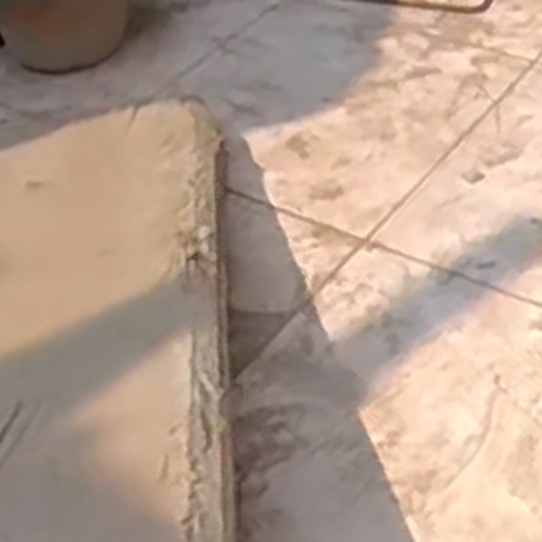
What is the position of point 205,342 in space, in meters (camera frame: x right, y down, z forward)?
(-0.046, 0.052, 0.858)

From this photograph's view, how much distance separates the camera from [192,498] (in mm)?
697

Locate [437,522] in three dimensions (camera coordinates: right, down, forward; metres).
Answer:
(0.138, 0.207, 0.960)

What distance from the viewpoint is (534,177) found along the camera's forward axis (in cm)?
126.0

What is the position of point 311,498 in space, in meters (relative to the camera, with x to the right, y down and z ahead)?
(0.036, 0.192, 0.998)

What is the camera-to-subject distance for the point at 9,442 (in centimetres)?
77.3

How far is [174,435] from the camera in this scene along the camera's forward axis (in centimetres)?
75.0

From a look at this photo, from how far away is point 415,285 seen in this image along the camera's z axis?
3.824 feet

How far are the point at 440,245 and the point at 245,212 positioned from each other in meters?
0.220

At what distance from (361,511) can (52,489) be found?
33.9cm

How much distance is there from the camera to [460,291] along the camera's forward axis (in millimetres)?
1134

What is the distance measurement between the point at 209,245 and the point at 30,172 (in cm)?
26.8

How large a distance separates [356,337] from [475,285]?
13.0 cm

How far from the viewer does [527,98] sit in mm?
1378

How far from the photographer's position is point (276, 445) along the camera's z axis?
1035mm

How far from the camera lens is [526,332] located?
1.085m
